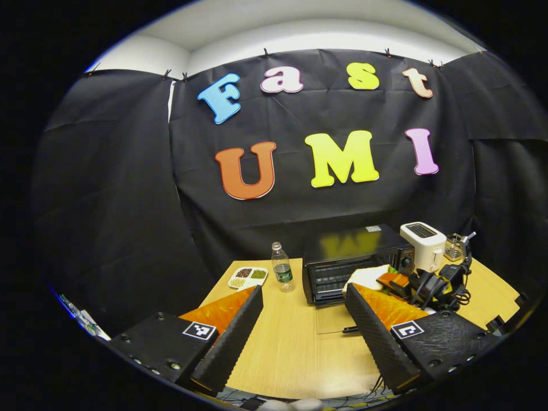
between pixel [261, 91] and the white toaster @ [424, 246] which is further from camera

Pixel [261, 91].

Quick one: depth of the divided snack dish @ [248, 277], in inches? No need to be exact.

Roughly 25 inches.

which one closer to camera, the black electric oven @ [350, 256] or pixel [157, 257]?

The black electric oven @ [350, 256].

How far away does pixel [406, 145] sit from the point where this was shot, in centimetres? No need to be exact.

Roughly 67 centimetres.

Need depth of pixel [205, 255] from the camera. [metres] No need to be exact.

Roughly 0.93 metres.

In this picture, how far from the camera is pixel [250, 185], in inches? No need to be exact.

Roughly 33 inches.

